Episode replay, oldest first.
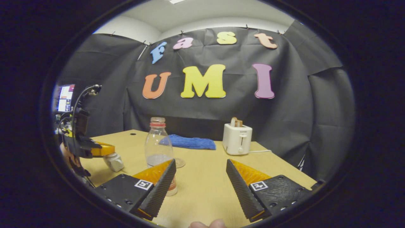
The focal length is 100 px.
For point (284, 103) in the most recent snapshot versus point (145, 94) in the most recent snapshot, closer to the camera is point (284, 103) in the most recent snapshot.
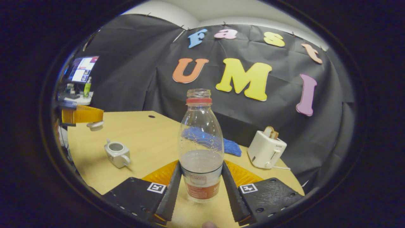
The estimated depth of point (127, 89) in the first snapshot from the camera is 0.962 m.
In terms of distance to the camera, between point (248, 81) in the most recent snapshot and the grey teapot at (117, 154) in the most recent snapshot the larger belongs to point (248, 81) in the most recent snapshot.
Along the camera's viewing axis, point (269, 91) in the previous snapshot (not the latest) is 0.625 m out.
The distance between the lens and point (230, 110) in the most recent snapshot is 0.693 m.
